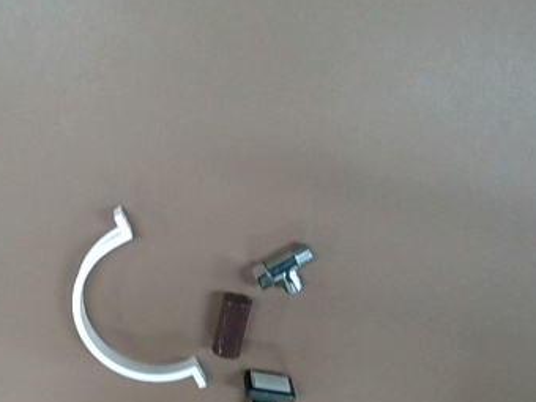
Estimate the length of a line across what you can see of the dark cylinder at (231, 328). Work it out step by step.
Real size ≈ 6.3 cm
Endpoints: (226, 356), (238, 294)
Size in the image = √((238 − 226)² + (356 − 294)²) = 63 px
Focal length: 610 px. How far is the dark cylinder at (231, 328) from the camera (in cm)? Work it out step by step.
Distance = focal length × real size ÷ size in the image = 610 × 6.3 ÷ 63 = 61.0 cm
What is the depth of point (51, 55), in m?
0.526
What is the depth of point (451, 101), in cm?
55.4
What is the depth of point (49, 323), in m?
0.616
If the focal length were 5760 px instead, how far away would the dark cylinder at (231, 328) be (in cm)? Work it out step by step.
Distance = focal length × real size ÷ size in the image = 5760 × 6.3 ÷ 63 = 576.0 cm
